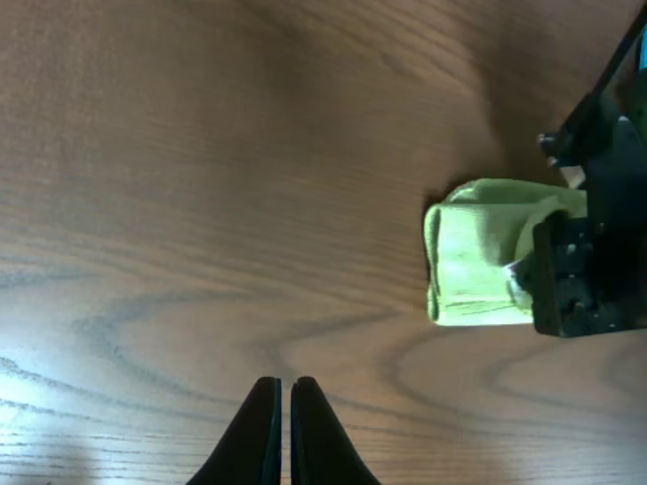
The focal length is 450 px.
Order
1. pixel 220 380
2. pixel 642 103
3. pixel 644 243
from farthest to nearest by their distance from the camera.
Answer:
1. pixel 220 380
2. pixel 644 243
3. pixel 642 103

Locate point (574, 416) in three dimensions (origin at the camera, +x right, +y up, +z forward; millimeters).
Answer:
(226, -157, 426)

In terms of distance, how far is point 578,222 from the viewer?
259 millimetres

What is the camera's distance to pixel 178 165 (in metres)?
0.284

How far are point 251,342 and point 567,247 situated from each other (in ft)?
0.653

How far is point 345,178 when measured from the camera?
33.3cm

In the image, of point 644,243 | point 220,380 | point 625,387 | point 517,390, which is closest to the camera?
point 644,243

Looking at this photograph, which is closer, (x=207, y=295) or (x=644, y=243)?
(x=644, y=243)

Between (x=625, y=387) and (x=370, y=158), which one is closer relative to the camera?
(x=370, y=158)

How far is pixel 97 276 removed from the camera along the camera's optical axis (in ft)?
0.867

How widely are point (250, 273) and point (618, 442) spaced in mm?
397

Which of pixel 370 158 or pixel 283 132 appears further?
pixel 370 158

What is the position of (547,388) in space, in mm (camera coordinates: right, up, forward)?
(197, -129, 414)

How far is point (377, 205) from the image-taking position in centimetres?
34.3

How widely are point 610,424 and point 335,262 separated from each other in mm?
324

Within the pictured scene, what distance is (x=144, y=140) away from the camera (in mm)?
275

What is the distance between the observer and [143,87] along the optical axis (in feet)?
0.902

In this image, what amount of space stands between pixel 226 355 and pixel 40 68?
0.211 metres

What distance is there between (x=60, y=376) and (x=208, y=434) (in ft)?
0.331

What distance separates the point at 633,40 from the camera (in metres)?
0.427

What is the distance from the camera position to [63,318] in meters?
0.257

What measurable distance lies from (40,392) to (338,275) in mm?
206

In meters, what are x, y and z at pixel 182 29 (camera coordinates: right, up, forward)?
(-0.092, 0.139, 0.284)
